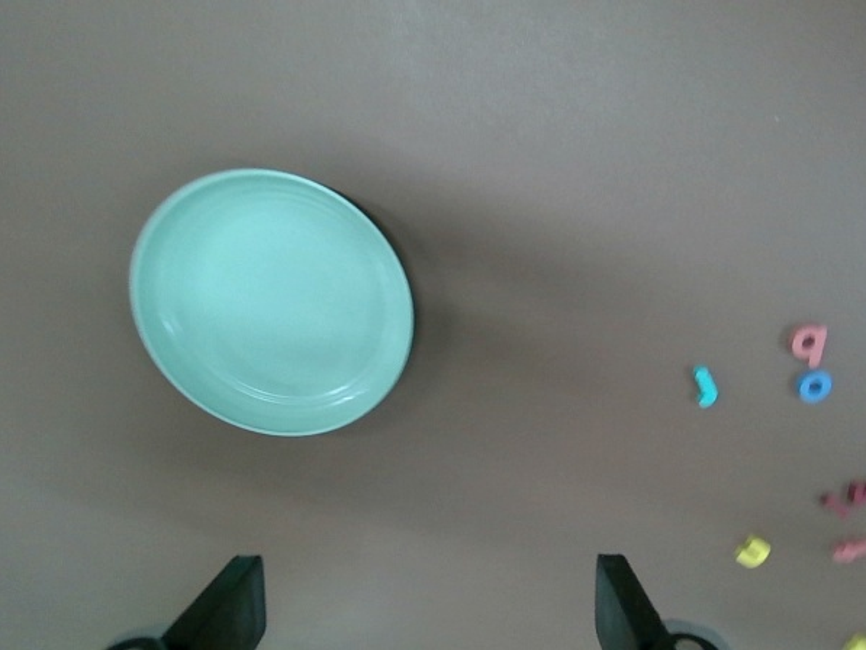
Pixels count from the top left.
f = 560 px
Input: How far forward must the end effector still travel before its fingertips draw even with the green plate at 270,296? Answer in a sentence.
Output: For the fingertips to be even with the green plate at 270,296, the arm must advance 256 millimeters.
Input: Need to know: does aligning with the green plate at 270,296 require a leftward move of the jaws? (Y/N)
Output: Y.
Input: Vertical misalignment, gripper frame, to the green plate at 270,296: how much and which way? Answer in a sentence.
Output: In the gripper's own frame, the green plate at 270,296's up/down displacement from the approach line is 83 millimeters up.
